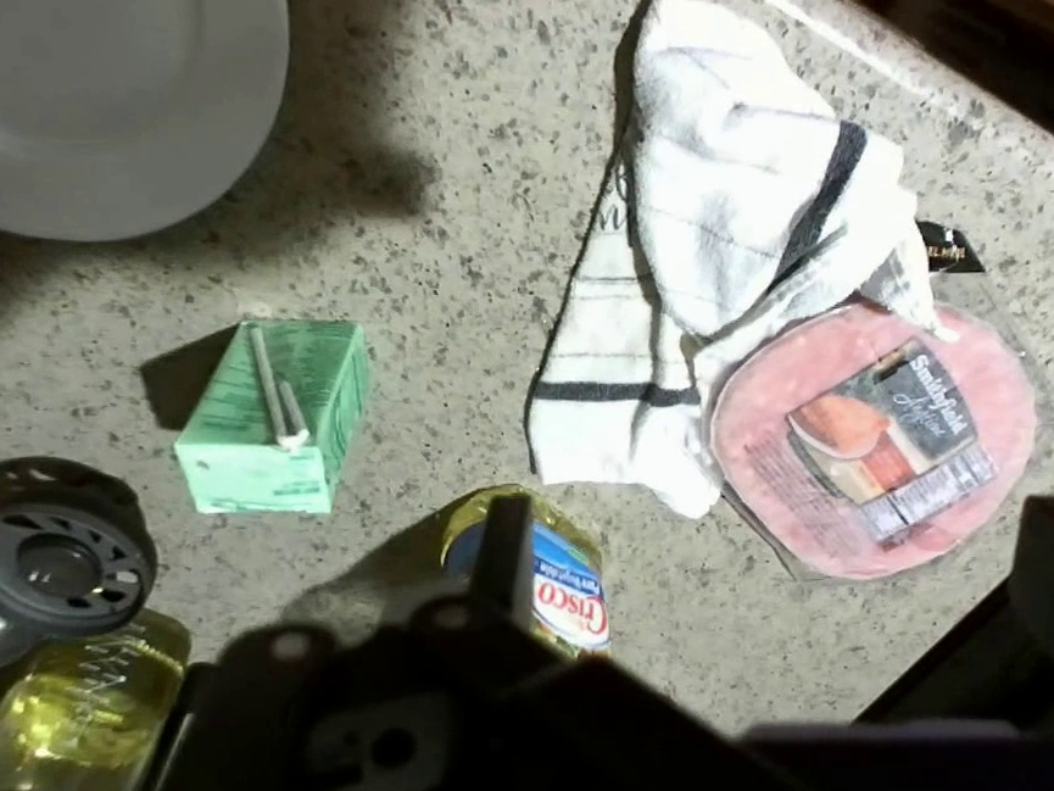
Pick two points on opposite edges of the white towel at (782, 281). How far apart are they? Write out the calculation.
True span: about 17.9 cm
Edge pixels: (586, 231), (939, 322)
Apparent span = sqrt((939 - 586)^2 + (322 - 231)^2) = 365 px
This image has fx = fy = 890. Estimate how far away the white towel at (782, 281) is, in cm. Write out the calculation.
Depth = focal length * true span / apparent span = 890 * 17.9 / 365 = 43.6 cm
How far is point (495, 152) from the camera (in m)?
0.433
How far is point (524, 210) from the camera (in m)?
0.451
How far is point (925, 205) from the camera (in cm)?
46.0
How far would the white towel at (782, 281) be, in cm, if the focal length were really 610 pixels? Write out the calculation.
Depth = focal length * true span / apparent span = 610 * 17.9 / 365 = 29.9 cm
